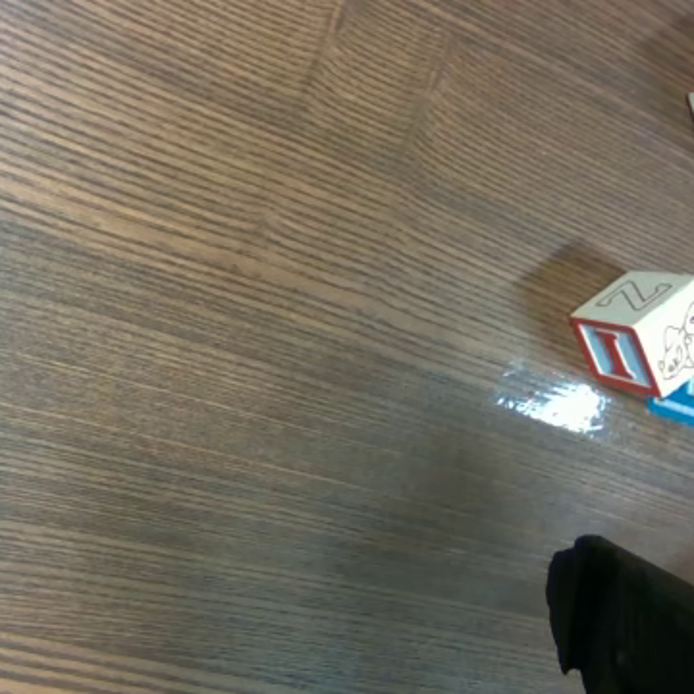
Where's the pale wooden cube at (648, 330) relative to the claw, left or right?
right
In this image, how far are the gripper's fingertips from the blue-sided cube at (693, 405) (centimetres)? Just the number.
19.4
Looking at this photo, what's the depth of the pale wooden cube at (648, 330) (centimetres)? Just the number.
19.7
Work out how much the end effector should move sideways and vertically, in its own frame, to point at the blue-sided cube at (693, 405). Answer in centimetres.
right: 15.0 and down: 4.2
